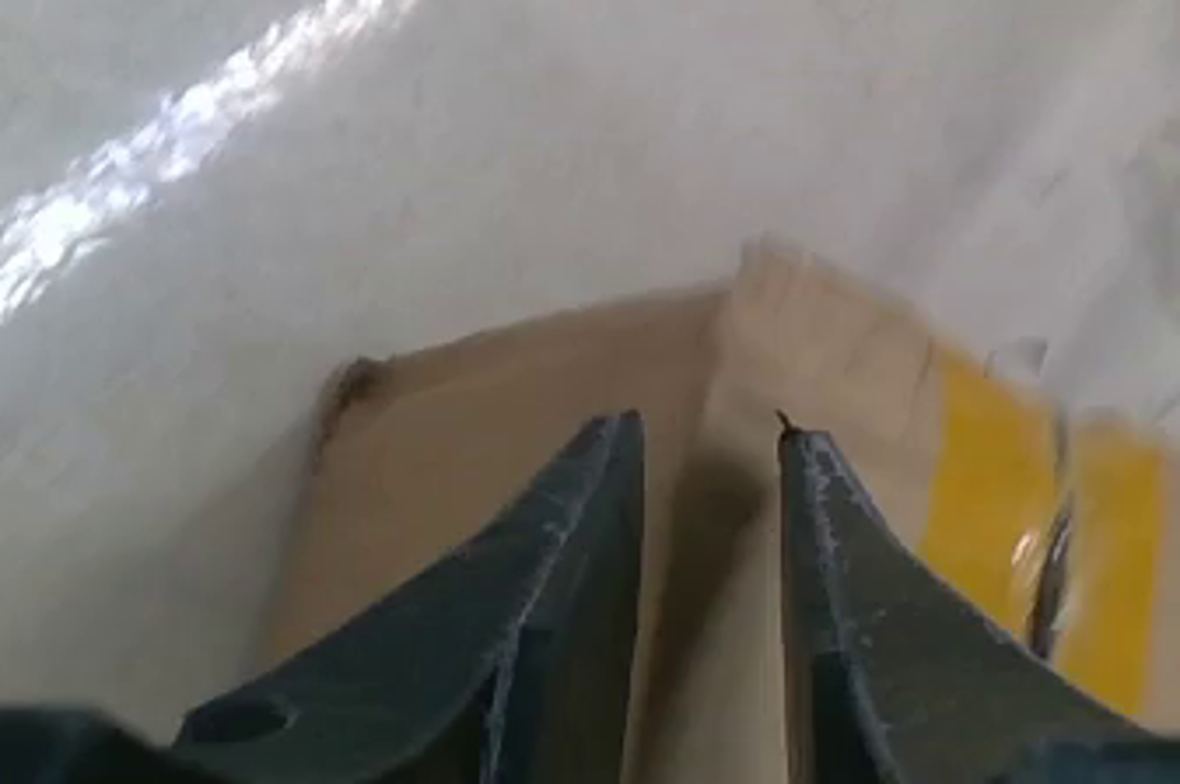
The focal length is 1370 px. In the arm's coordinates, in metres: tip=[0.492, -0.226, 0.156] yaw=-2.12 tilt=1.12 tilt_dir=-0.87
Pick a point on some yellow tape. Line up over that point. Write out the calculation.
Yellow tape: at (1115, 470)
Spot straight below the gripper: (702, 446)
Error right in the picture ≈ 0.073 m
Error up in the picture ≈ -0.002 m
Picture right, in the arm's axes = (cos(yaw), sin(yaw)) = (cos(-2.12), sin(-2.12)) = (-0.522, -0.853)
Picture up, in the arm's axes = (-sin(yaw), cos(yaw)) = (0.853, -0.522)
Move = error right * picture right + error up * picture up = 0.073 * (-0.522, -0.853) + (-0.002) * (0.853, -0.522) = (-0.040, -0.061) m
Target = tip + move = (0.492, -0.226) + (-0.040, -0.061) = (0.452, -0.287) m
Length of the move = sqrt((-0.040)^2 + (-0.061)^2) = 0.073 m
Lined up before moving (within 0.02 m)? 0.073 >= 0.02, so no
